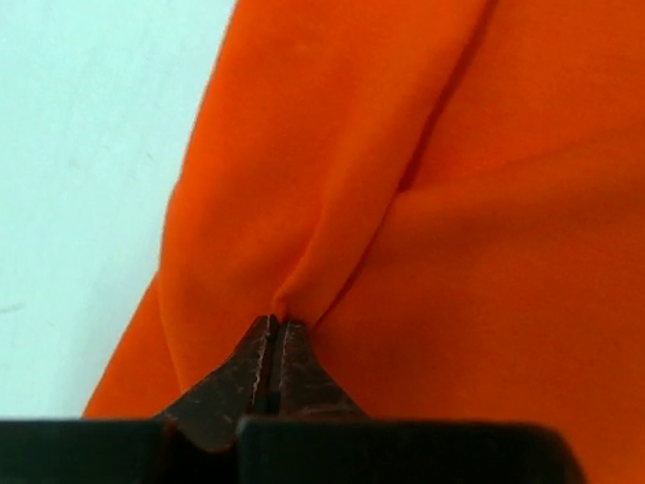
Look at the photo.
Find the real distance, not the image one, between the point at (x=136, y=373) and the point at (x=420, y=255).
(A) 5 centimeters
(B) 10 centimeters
B
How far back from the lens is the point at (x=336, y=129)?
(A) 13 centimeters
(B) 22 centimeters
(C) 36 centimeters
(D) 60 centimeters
A
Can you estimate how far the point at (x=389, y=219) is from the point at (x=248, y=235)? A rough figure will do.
4 centimeters
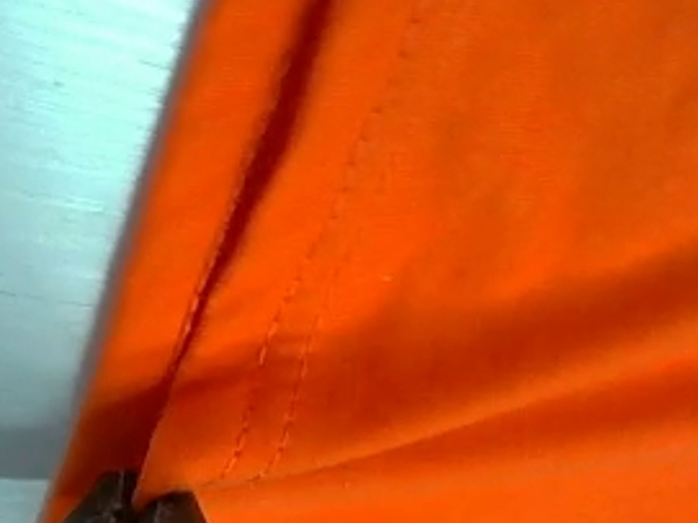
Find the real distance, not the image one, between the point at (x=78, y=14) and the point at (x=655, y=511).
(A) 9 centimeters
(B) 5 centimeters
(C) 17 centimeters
C
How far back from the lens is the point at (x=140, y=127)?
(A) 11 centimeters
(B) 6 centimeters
A
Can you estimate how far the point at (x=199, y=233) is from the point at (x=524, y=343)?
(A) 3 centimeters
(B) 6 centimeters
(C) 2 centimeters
B
